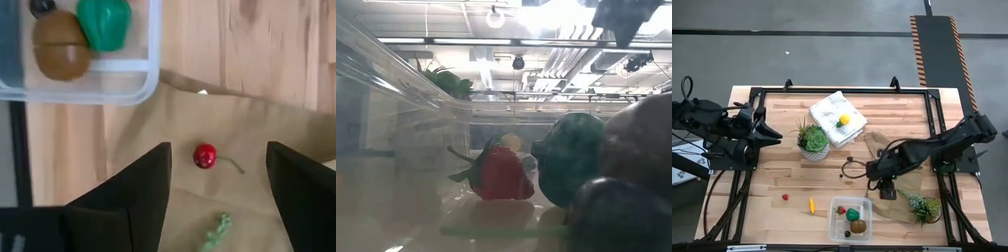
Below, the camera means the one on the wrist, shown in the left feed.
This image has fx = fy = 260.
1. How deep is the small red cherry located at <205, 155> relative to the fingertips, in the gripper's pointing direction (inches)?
5.0 inches
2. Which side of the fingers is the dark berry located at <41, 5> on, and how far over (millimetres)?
left 171 millimetres
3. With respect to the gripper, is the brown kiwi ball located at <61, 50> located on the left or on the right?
left
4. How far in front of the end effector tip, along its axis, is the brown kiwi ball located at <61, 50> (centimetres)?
14.7 centimetres
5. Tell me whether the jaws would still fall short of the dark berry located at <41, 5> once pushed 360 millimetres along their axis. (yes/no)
no
